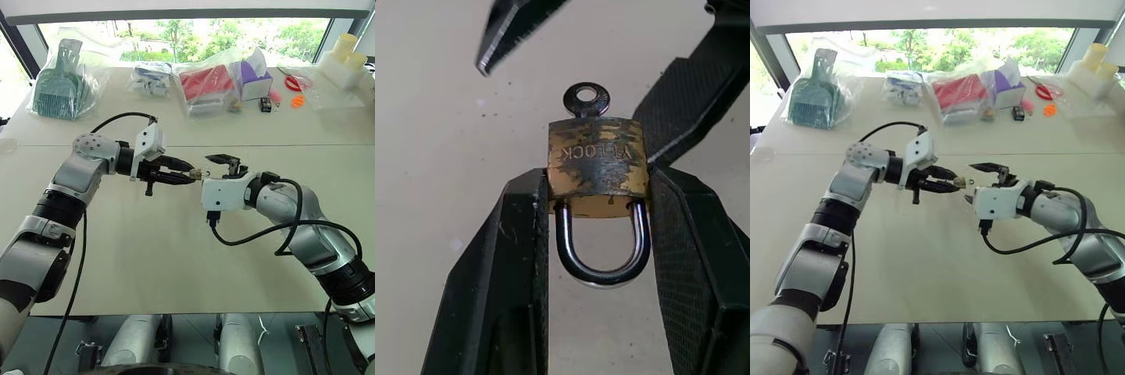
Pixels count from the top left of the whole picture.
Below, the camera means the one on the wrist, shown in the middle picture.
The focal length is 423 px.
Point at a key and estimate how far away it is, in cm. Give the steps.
Position in the image: (587, 100)
Endpoints: (563, 100), (609, 100)
Size in the image = 609 - 563 = 46 px
Actual size ≈ 1.2 cm
Distance from the camera = focal length × actual size / size in the image = 423 × 1.2 / 46 = 11.0 cm
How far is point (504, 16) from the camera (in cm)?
8.9
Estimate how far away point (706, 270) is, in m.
0.063
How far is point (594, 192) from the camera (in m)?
0.091
